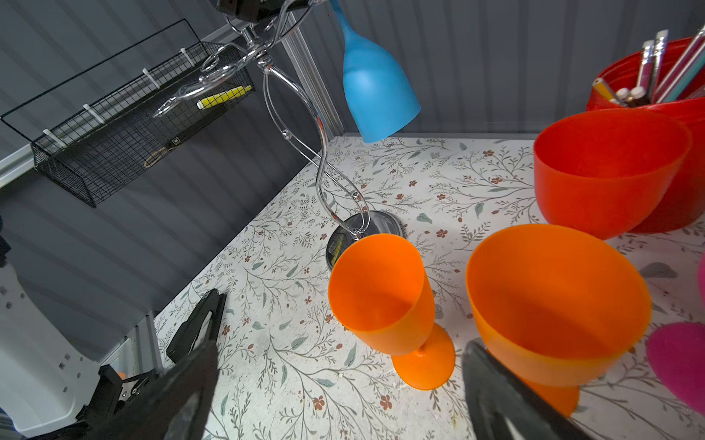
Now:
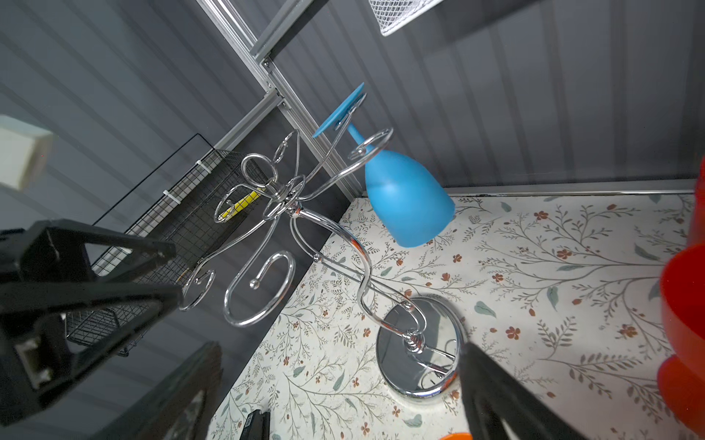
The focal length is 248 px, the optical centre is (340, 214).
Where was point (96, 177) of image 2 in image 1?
[71, 36]
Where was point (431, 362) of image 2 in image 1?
hidden
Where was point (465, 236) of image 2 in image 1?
[423, 167]
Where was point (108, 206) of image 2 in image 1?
[81, 69]
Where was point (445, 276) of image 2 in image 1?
[399, 196]
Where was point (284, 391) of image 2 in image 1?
[241, 280]
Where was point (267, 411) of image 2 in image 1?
[224, 293]
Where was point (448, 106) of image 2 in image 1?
[431, 42]
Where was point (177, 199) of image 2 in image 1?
[157, 83]
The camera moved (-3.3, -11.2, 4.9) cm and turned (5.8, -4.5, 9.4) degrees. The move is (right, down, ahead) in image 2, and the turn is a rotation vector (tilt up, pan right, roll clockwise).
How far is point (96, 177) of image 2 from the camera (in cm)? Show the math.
Match in image 1: (71, 36)
Lens distortion: small, but non-square pixels can throw off triangulation
Estimated depth: about 46.9 cm
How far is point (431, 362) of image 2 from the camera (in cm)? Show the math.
Match in image 1: hidden, so can't triangulate
Estimated depth: about 36.6 cm
